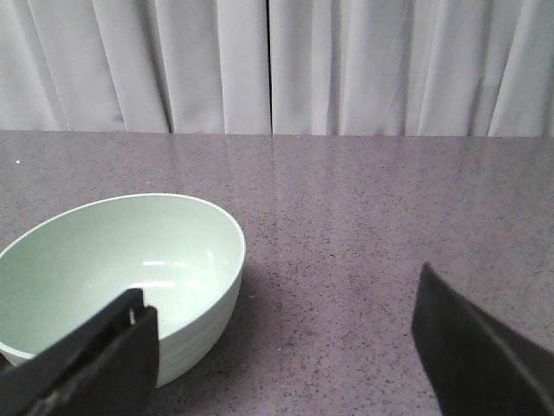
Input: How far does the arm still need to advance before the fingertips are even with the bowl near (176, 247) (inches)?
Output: ~11 inches
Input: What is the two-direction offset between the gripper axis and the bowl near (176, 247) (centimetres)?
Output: left: 10 centimetres, down: 13 centimetres
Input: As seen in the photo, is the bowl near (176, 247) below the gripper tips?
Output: no
